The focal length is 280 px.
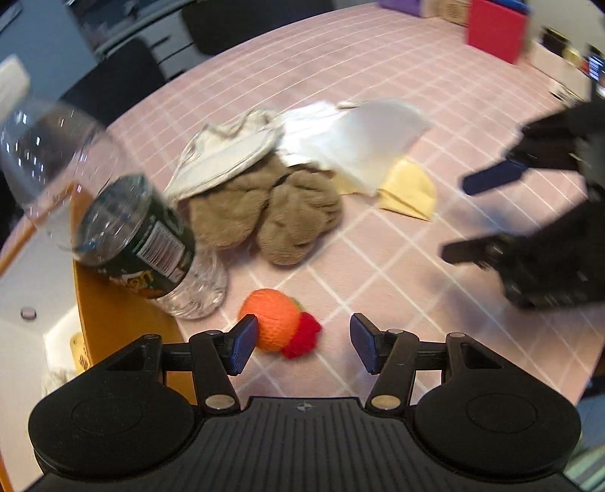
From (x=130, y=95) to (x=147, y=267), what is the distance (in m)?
0.544

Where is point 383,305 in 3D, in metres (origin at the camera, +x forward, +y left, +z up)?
(0.193, -0.054, -0.039)

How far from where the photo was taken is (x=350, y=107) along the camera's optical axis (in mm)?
308

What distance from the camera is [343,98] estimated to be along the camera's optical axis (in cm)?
31.4

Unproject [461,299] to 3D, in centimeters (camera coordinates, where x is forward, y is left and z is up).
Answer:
(18.4, -11.5, -3.6)

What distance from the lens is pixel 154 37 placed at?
1125mm

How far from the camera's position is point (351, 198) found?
0.786 feet

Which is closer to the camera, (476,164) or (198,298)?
(198,298)

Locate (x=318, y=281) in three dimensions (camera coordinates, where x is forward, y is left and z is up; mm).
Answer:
(209, -9, -22)

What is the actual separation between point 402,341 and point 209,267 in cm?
13.5

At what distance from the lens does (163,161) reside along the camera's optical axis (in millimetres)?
314

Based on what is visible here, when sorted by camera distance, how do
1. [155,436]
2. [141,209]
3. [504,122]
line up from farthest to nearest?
1. [504,122]
2. [141,209]
3. [155,436]

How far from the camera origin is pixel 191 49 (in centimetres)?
131.5

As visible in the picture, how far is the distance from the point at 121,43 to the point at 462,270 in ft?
6.191

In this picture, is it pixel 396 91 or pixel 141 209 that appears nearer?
pixel 141 209

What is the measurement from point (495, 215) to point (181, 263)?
24.9 centimetres

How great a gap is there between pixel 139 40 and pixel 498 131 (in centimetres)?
66.4

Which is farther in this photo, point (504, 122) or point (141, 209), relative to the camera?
point (504, 122)

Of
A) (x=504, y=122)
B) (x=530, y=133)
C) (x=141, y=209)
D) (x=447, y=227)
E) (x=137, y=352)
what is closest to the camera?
(x=137, y=352)

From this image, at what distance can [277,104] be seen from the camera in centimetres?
32.7

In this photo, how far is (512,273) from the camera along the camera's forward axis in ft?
0.367

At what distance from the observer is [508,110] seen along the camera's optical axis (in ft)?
0.890

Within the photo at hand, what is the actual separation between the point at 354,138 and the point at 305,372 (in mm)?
208
